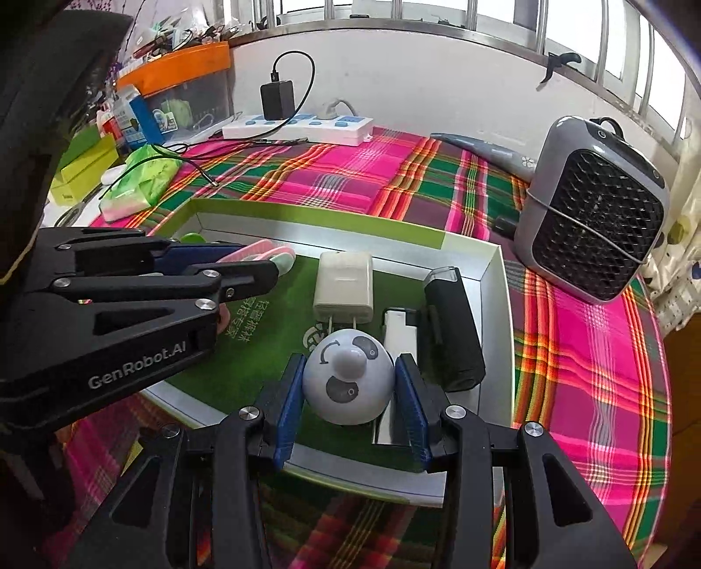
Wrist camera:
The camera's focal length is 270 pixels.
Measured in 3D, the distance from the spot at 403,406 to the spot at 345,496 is 5.4 cm.
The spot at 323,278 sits 15.0 cm from the camera.
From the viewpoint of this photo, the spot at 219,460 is 5.4 cm away.
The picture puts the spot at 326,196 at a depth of 24.0 cm.
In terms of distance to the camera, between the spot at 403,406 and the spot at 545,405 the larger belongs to the spot at 545,405.
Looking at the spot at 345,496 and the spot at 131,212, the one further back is the spot at 131,212.
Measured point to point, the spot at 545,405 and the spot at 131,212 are 43.6 cm apart.
